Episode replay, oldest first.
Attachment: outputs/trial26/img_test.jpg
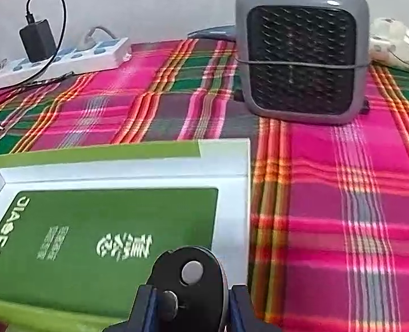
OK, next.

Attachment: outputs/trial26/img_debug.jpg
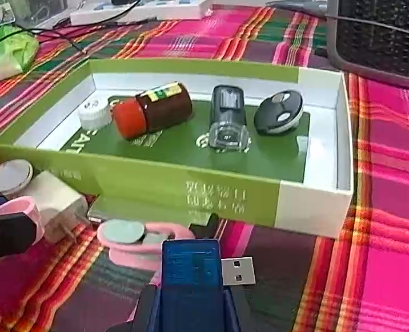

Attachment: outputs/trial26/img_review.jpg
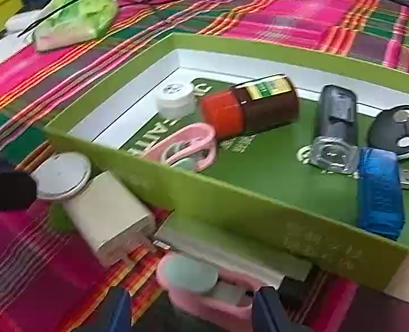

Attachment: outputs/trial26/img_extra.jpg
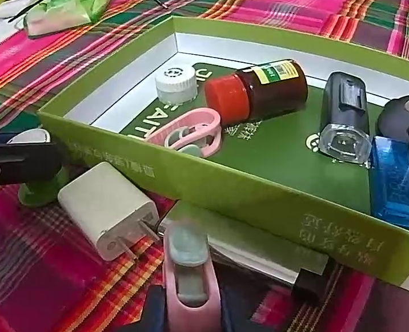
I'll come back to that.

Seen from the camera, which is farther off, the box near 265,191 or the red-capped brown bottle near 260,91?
the red-capped brown bottle
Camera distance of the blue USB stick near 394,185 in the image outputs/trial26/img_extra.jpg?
148 millimeters
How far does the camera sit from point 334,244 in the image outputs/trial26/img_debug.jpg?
183 millimeters
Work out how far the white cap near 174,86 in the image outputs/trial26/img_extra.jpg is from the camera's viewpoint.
219 millimeters
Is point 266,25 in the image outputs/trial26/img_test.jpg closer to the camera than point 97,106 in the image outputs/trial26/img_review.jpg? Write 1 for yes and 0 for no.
0
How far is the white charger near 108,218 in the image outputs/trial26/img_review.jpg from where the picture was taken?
160 millimeters
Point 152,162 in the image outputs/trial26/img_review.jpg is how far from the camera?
162 millimeters
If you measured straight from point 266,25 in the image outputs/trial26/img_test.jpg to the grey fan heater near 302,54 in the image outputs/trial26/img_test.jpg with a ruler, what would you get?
39 millimeters
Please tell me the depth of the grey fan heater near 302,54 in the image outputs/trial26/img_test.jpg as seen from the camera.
282 millimeters
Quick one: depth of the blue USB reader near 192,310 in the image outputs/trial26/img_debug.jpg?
109 millimeters
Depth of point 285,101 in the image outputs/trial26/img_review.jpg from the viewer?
208 millimeters
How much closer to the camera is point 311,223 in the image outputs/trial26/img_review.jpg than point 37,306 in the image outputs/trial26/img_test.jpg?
68 millimeters
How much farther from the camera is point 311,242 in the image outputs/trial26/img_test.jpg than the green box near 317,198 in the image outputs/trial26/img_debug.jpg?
48 millimeters
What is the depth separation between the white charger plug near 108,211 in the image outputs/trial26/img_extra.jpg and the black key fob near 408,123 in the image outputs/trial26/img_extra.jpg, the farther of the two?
31 millimeters
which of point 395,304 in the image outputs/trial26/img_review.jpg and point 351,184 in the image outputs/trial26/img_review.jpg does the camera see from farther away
point 351,184 in the image outputs/trial26/img_review.jpg
